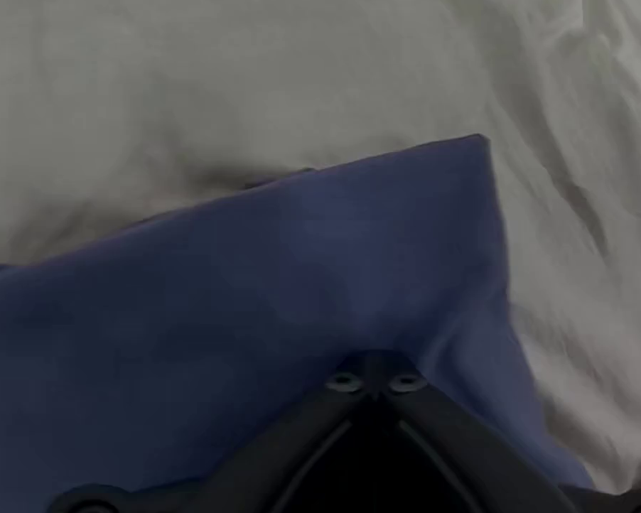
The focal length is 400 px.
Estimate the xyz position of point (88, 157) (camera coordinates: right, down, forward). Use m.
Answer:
(-0.097, -0.036, 0.148)

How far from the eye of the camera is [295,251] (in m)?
0.119

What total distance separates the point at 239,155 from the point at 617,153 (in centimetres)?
21.5

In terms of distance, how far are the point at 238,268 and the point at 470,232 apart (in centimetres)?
7.6

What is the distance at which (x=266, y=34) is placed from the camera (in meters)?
0.172

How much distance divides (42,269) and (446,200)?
136mm

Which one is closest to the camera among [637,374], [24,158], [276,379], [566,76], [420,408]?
[420,408]

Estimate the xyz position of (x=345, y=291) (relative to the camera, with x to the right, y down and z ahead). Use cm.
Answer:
(0.7, 1.0, 12.0)

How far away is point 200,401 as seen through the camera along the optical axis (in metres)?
0.121

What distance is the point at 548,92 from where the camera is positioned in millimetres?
193

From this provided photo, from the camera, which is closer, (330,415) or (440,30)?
(330,415)

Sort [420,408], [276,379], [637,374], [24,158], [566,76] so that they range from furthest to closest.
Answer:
1. [566,76]
2. [637,374]
3. [24,158]
4. [276,379]
5. [420,408]

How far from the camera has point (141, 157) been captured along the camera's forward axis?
0.152m

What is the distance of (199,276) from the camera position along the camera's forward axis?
11.8 cm

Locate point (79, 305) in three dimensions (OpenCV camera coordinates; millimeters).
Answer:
(-77, 19, 118)

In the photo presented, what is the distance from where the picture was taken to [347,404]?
8.7 centimetres

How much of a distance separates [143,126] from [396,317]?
125mm

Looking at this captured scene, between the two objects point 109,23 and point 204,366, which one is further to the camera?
point 109,23

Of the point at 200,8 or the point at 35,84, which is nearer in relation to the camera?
the point at 35,84

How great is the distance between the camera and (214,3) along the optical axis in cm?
17.1

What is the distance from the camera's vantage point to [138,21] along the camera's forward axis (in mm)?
163

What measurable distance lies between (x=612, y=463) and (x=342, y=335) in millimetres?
174

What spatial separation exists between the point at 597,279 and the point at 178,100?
219 millimetres
